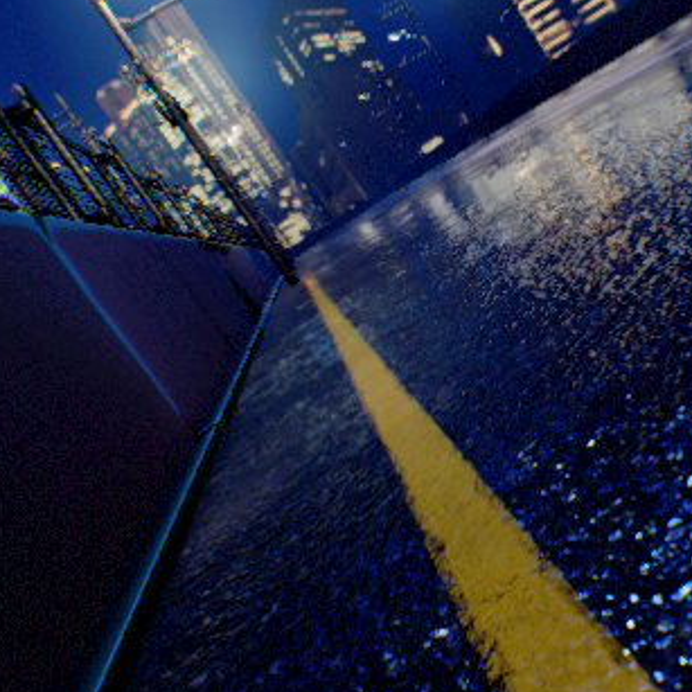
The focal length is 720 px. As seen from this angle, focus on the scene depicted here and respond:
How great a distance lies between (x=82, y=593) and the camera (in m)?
1.96

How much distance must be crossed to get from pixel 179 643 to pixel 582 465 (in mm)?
976

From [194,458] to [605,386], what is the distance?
7.05 feet

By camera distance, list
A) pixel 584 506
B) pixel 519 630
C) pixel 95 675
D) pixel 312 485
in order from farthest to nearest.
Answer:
pixel 312 485 > pixel 95 675 > pixel 584 506 > pixel 519 630

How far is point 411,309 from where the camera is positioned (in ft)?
11.6

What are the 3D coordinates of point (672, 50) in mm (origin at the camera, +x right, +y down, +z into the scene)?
(4543, -4105, 9054)

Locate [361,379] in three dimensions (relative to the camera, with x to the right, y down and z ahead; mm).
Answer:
(77, 118, 2843)

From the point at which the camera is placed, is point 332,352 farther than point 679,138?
Yes

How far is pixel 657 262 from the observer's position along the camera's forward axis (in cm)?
179

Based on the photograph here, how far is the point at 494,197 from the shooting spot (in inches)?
236

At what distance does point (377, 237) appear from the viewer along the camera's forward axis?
11971 millimetres

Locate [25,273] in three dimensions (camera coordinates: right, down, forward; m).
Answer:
(-1.20, -0.30, 2.99)

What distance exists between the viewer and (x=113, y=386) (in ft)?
10.2

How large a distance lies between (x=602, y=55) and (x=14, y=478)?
1061 inches

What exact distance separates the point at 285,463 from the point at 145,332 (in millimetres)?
1906

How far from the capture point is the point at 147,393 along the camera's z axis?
345 cm

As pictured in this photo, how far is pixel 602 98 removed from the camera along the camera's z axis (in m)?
9.05

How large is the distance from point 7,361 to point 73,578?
75 centimetres

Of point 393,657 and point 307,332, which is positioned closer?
point 393,657

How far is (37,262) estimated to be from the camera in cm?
320

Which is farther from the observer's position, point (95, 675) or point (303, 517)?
point (303, 517)

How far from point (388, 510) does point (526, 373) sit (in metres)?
0.47

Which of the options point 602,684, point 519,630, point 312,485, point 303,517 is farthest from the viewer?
point 312,485
